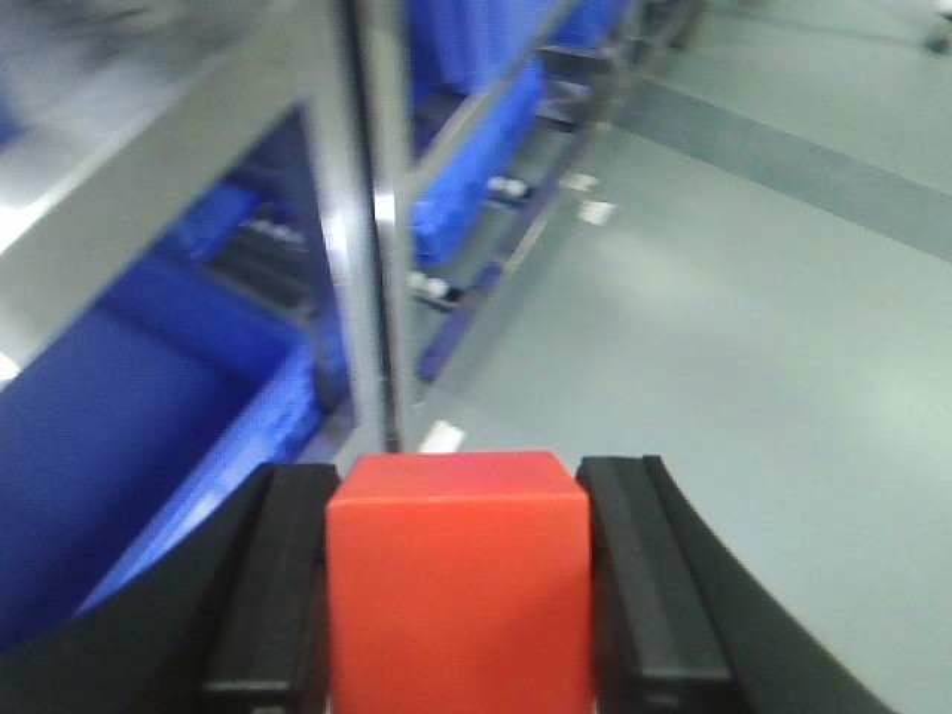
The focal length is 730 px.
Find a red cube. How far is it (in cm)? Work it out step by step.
Pixel: (454, 582)
Endpoints: (328, 584), (591, 581)
Span in pixels = √((591 − 328)² + (584 − 581)²) = 263 px
Actual span ≈ 3.5 cm
Depth = focal length × actual span ÷ span in pixels = 730 × 3.5 ÷ 263 = 9.7 cm
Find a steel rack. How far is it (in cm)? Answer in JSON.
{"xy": [365, 223], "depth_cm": 64.9}
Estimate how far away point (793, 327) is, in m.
1.35
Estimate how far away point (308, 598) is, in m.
0.09
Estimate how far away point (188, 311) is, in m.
0.78
